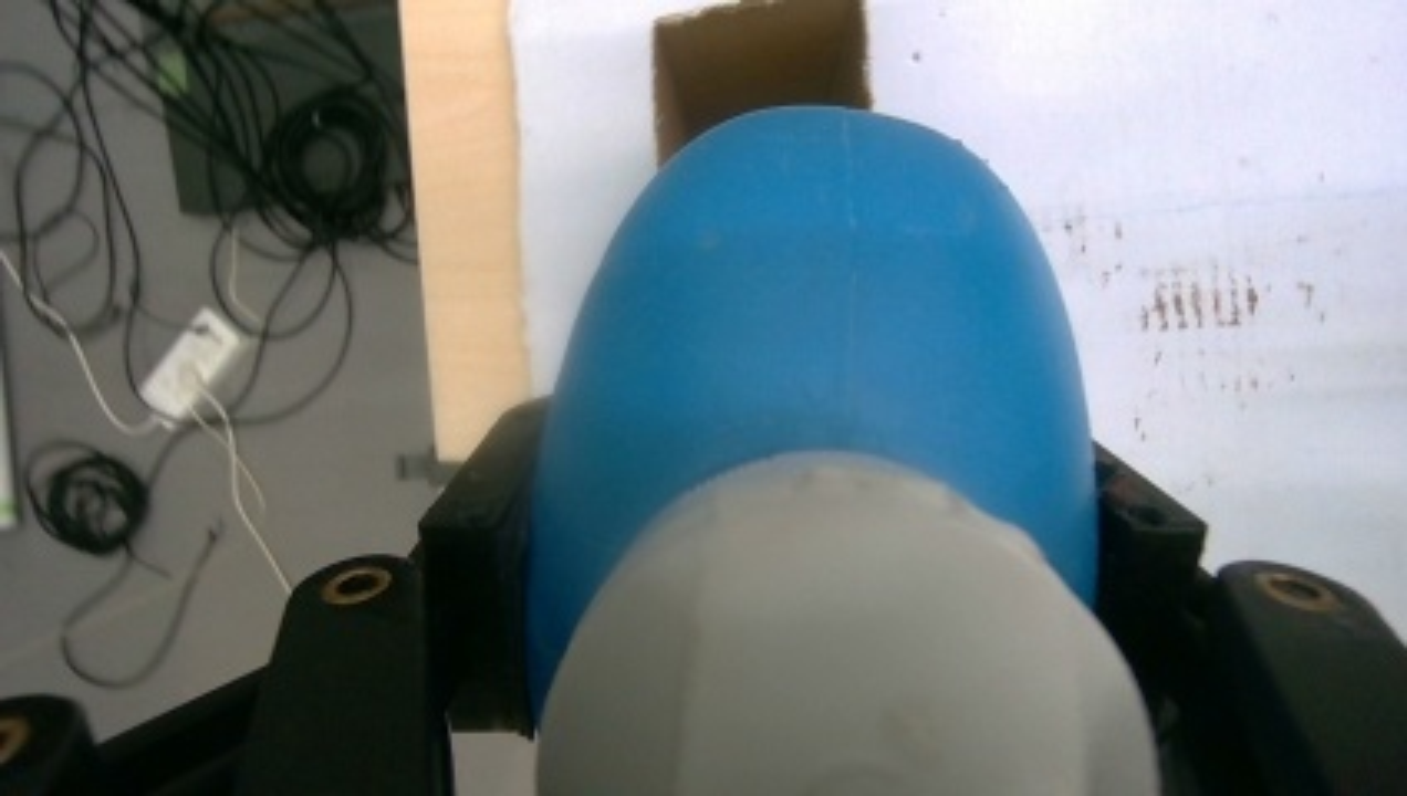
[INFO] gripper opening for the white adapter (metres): 0.10
